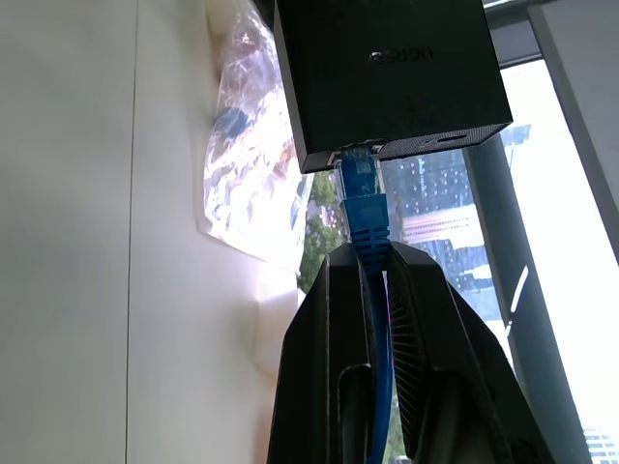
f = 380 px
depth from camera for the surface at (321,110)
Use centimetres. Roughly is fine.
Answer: The camera is 9cm from the surface at (321,110).
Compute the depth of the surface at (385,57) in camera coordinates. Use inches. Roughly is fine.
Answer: Depth: 4in.
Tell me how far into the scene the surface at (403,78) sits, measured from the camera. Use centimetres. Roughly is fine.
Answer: Approximately 9cm.
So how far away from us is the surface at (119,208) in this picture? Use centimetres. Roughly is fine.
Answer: Depth: 26cm.
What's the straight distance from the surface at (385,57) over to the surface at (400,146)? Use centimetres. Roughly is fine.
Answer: Around 2cm.
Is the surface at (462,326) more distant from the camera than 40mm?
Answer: Yes.
